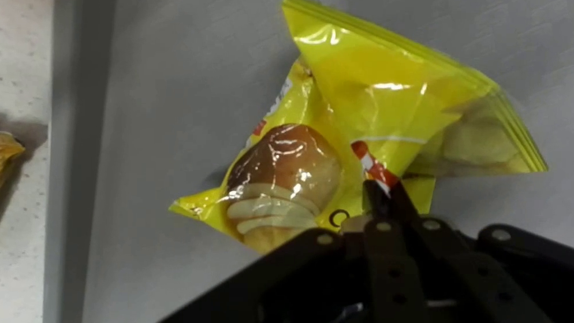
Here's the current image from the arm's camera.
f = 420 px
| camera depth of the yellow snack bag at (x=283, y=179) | 17 cm |
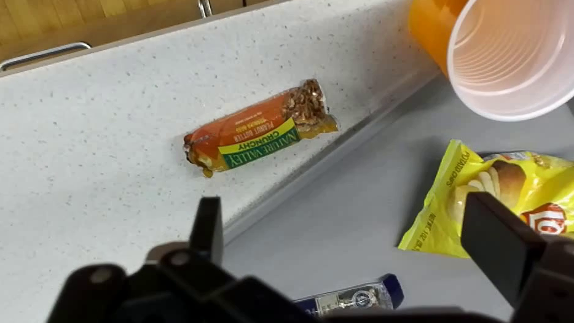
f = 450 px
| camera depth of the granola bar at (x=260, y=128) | 37 cm |
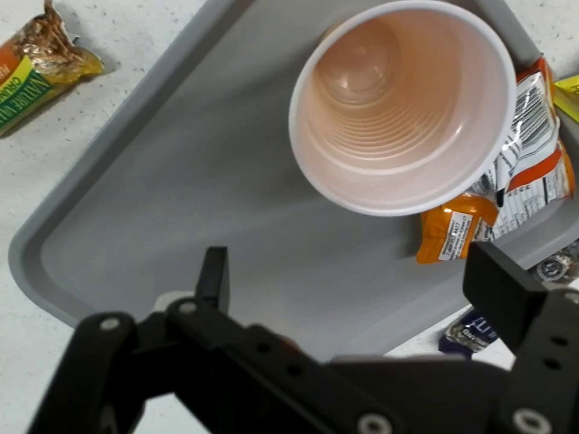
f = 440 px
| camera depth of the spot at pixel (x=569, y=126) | 30 cm |
